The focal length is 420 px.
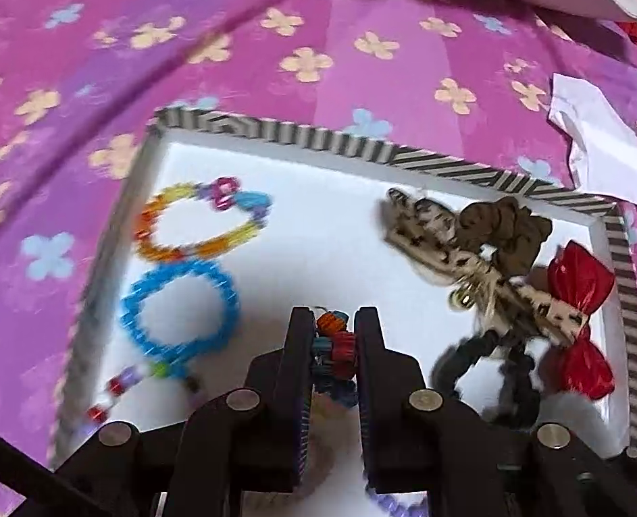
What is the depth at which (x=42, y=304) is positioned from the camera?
20.6 centimetres

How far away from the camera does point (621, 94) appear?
0.372 m

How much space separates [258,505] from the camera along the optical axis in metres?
0.183

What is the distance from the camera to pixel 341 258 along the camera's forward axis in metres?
0.244

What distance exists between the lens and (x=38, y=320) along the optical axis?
0.661 ft

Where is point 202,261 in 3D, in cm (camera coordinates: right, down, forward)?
(-6.5, 0.2, 22.9)

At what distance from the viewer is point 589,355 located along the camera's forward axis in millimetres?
221

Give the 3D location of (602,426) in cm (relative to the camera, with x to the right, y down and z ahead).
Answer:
(15.3, 9.8, 17.6)

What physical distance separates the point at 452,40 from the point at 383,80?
11.5 cm

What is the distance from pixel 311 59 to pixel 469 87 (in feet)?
0.470

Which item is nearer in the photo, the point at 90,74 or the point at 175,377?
the point at 175,377

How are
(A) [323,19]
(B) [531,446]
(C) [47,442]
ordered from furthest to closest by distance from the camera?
1. (A) [323,19]
2. (C) [47,442]
3. (B) [531,446]

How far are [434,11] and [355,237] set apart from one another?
0.294m

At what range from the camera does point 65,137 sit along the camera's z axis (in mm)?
231

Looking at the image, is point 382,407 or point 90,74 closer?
point 382,407

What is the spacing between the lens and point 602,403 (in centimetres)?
22.8

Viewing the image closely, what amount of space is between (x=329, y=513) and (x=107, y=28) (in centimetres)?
40.6

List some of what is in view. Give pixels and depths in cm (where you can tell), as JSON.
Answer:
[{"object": "rainbow bracelet", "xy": [200, 220]}, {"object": "multicoloured bead bracelet", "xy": [334, 346]}, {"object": "white paper", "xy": [606, 152], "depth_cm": 30.3}, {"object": "blue bracelet", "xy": [177, 311]}]
